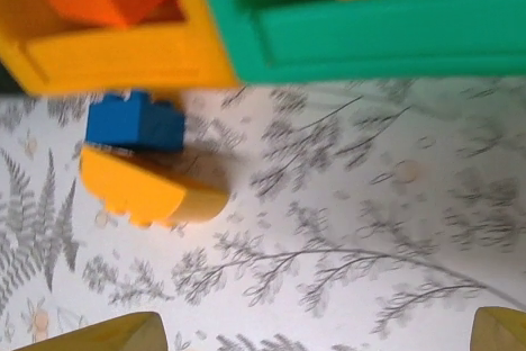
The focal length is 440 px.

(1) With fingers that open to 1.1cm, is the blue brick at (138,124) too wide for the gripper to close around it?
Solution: yep
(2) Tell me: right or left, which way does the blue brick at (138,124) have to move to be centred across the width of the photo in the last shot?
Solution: right
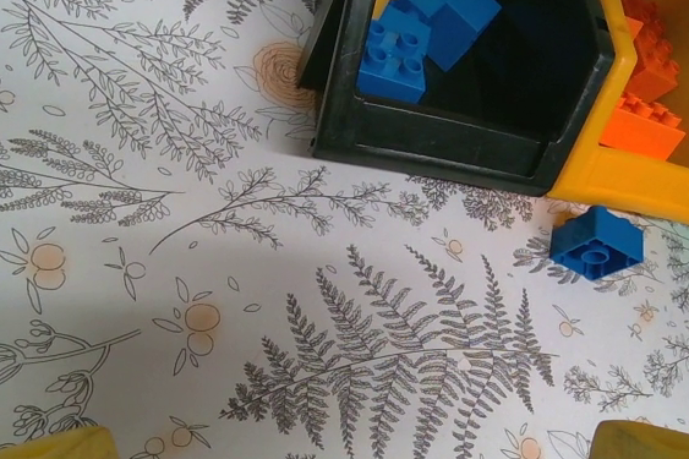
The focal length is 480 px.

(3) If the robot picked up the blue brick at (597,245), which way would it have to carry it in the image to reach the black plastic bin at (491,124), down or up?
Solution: up
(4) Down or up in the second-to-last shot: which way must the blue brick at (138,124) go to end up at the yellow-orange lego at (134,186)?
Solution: down
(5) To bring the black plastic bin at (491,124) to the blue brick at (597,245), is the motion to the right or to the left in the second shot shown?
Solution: right
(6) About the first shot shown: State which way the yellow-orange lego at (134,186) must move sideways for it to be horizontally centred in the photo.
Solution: right
